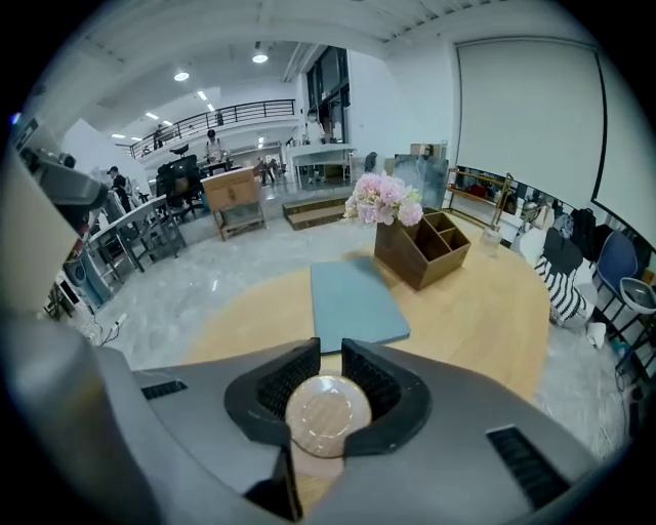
I'd like the distance from the camera to the low wooden cabinet @ (235, 195).
Options: 9.6ft | 5.0ft

5.0ft

Please tell me the depth of the point at (267, 208) as seen from the camera.
Options: 7.0ft | 1.7ft | 2.7ft | 4.4ft

7.0ft

Please identify which of the point at (191, 233) and the point at (330, 362) is nearest the camera.
Options: the point at (330, 362) | the point at (191, 233)

the point at (330, 362)

Is the point at (316, 203) at a shallower depth than the point at (323, 325)?
Options: Yes | No

No

Identify the one closer to the camera: the point at (392, 136) or the point at (212, 336).
Options: the point at (212, 336) | the point at (392, 136)

the point at (212, 336)

need distance the point at (330, 362) to the low wooden cabinet @ (235, 195)
Options: 3.3ft | 6.4ft

6.4ft

Distance between the point at (212, 336) and the point at (267, 208) please
Options: 7.4ft | 1.4ft | 2.4ft | 4.2ft

7.4ft

